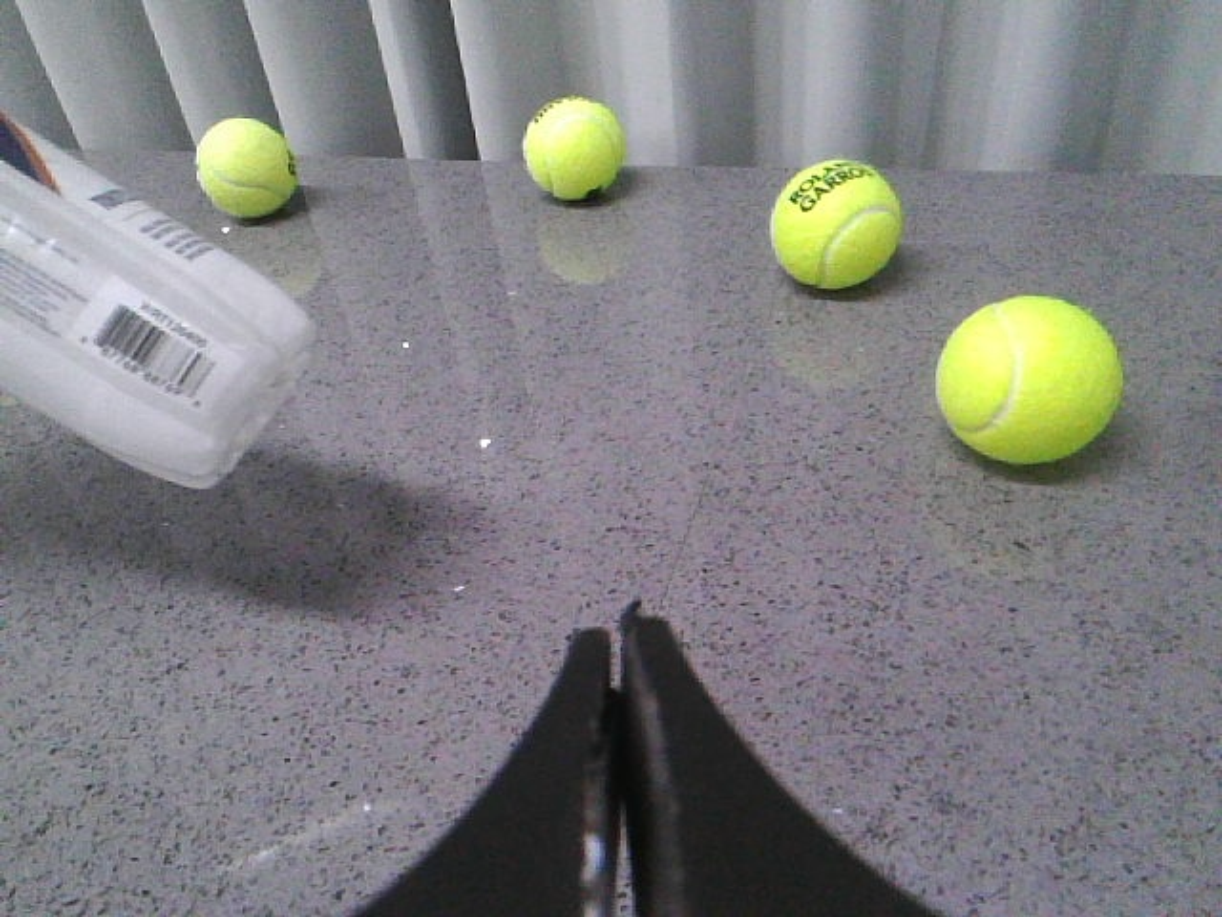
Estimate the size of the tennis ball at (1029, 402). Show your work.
True span: about 6.4 cm
Edge pixels: (1029, 297), (1029, 463)
Span in the image = 463 - 297 = 166 px
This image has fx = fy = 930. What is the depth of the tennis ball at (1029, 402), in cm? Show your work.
Distance from the camera = focal length * true span / span in the image = 930 * 6.4 / 166 = 35.9 cm
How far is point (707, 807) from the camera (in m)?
0.075
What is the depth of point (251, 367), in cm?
29.1
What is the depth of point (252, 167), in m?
0.629
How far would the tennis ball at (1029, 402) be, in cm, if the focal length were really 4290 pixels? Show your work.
Distance from the camera = focal length * true span / span in the image = 4290 * 6.4 / 166 = 165.4 cm
